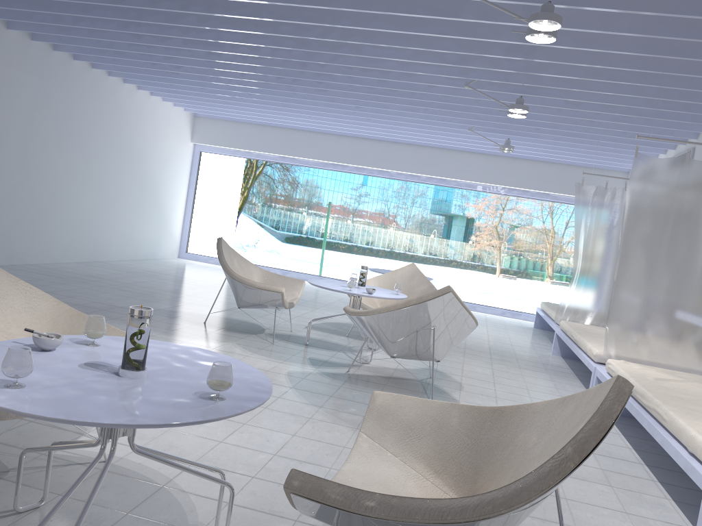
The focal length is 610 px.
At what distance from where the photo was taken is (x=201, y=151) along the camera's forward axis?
1050 cm

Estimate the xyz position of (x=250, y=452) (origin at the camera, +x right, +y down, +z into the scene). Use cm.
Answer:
(-43, 81, 261)

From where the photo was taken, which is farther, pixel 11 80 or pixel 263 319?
pixel 11 80

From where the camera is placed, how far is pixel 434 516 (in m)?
1.24

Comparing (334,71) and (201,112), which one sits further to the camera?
(201,112)

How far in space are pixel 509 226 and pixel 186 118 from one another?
5943 mm

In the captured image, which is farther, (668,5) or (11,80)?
(11,80)

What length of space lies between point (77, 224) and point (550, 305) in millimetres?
6296

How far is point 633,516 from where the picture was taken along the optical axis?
2.58 meters

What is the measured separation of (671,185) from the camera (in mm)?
4261

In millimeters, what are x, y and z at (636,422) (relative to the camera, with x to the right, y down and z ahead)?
(1970, 1100, 4194)

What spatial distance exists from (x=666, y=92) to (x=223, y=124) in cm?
714

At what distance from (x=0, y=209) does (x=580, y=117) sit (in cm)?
614

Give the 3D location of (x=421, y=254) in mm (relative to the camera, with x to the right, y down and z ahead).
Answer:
(1318, -161, 11400)

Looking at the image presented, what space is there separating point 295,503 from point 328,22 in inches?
151

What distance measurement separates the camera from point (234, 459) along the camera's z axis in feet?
8.21

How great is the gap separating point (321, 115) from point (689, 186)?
17.2ft

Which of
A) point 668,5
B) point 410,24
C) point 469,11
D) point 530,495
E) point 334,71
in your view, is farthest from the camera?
point 334,71

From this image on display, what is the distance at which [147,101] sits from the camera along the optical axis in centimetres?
890

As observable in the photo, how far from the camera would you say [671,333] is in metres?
4.27

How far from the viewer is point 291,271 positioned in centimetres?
1024

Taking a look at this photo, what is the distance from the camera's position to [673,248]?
4275 mm

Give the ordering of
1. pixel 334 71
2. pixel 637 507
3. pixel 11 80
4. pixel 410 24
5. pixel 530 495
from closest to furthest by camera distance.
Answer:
1. pixel 530 495
2. pixel 637 507
3. pixel 410 24
4. pixel 334 71
5. pixel 11 80
